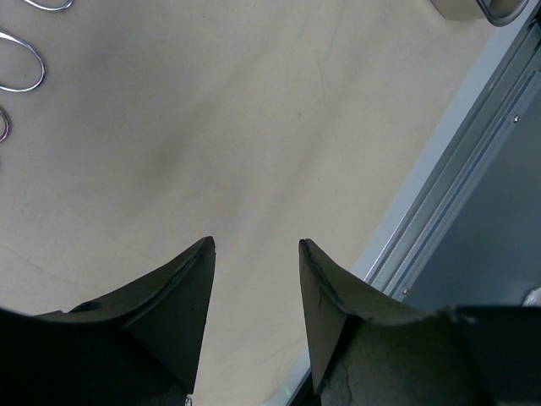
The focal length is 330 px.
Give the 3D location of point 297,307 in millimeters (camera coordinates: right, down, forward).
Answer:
(30, 102, 338)

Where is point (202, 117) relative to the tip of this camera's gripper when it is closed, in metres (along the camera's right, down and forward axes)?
(-0.040, -0.077, 0.074)

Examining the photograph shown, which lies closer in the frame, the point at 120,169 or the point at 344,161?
the point at 120,169

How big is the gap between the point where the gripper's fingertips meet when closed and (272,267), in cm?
15.7

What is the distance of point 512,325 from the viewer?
32mm

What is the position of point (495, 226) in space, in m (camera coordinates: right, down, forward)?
(0.318, 0.027, 0.460)

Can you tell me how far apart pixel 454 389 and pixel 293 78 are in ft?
0.777

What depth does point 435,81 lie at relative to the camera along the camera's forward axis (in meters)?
0.304

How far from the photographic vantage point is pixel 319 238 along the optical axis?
314 mm

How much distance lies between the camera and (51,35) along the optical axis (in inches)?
6.84

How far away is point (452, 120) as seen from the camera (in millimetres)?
337

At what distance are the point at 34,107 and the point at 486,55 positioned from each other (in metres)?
0.384

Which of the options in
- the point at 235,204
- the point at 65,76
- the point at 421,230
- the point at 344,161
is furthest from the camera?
the point at 421,230

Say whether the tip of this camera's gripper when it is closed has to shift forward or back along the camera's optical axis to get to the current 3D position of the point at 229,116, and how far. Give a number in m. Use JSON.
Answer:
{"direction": "forward", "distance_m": 0.082}

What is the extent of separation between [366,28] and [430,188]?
0.634 feet

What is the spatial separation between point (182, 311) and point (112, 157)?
0.148 meters

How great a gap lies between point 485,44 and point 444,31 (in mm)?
62

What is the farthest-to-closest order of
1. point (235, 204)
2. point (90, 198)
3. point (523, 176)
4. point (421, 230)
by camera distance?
point (523, 176)
point (421, 230)
point (235, 204)
point (90, 198)

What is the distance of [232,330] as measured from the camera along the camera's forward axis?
30.9 centimetres

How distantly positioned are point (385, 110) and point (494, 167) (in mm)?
210

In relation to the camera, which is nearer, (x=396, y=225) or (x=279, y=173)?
(x=279, y=173)

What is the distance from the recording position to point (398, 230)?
1.210 ft

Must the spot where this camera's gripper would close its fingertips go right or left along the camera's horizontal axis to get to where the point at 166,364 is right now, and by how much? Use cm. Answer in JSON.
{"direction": "left", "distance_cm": 2.0}

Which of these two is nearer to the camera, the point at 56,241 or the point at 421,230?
the point at 56,241

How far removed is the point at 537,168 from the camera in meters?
0.450

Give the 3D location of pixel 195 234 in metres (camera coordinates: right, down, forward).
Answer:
(-0.056, 0.021, 0.255)

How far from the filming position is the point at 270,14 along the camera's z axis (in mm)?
217
